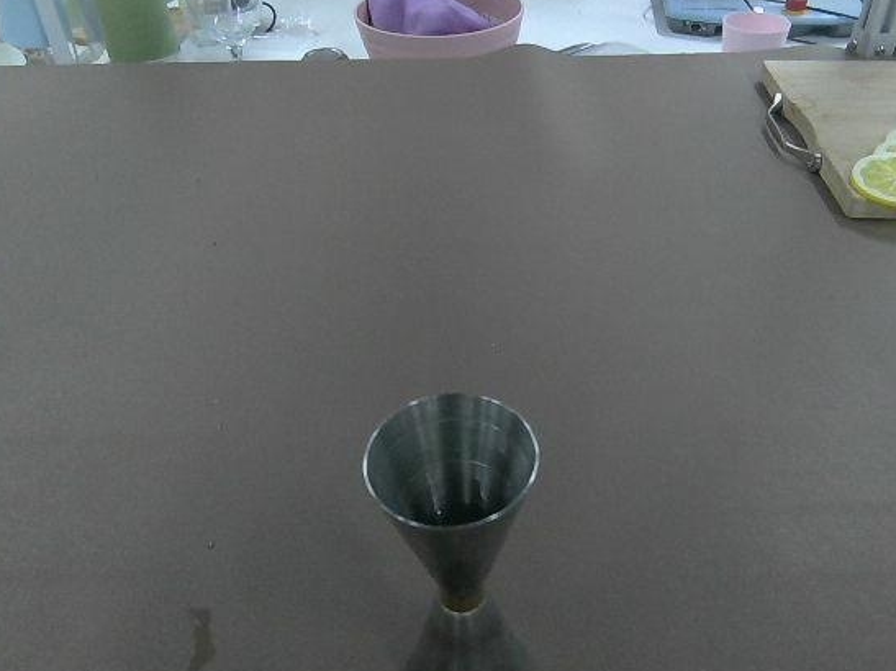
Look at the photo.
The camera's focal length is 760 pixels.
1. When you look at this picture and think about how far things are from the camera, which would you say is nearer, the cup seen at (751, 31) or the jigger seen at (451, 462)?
the jigger
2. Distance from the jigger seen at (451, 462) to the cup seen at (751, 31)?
76.9 centimetres
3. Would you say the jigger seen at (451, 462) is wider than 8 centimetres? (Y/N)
N
